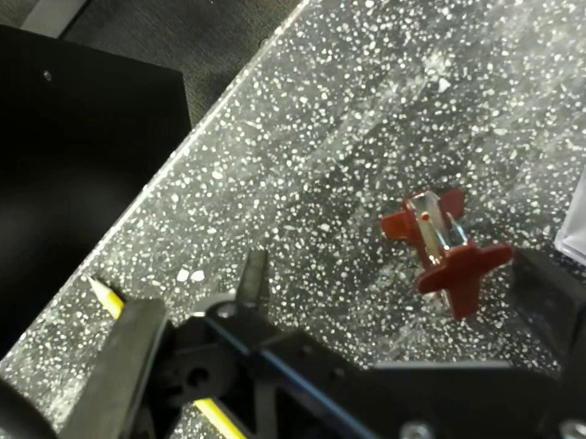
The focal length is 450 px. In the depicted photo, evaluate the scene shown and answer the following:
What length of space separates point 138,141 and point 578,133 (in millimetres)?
600

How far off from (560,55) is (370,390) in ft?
0.588

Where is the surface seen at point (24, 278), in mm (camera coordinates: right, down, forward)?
(-221, 49, 380)

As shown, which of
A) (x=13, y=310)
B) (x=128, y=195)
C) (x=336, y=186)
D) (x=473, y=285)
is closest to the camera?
(x=473, y=285)

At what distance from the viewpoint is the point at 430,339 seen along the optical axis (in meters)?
0.226

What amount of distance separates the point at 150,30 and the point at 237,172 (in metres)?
0.941

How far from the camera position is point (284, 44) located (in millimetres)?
193

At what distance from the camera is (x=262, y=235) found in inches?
8.44

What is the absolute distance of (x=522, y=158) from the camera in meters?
0.201

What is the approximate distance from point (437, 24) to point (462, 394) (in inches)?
6.27

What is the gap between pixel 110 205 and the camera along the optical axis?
0.554 m

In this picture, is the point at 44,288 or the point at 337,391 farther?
the point at 44,288

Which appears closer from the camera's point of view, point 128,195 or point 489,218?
point 489,218

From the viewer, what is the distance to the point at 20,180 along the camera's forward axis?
0.390m

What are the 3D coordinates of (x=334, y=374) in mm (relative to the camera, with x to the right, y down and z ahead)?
(8, 31, 89)

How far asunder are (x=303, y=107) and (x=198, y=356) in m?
0.132

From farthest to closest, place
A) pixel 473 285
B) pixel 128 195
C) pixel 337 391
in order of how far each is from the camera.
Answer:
1. pixel 128 195
2. pixel 473 285
3. pixel 337 391

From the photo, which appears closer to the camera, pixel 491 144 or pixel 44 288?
pixel 491 144

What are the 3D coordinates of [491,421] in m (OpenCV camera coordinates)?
(0.034, 0.035, 0.075)

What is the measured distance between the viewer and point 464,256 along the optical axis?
16.4 centimetres

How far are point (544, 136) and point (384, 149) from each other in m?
0.072

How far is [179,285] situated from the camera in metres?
0.222

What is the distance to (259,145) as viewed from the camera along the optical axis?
0.668 feet
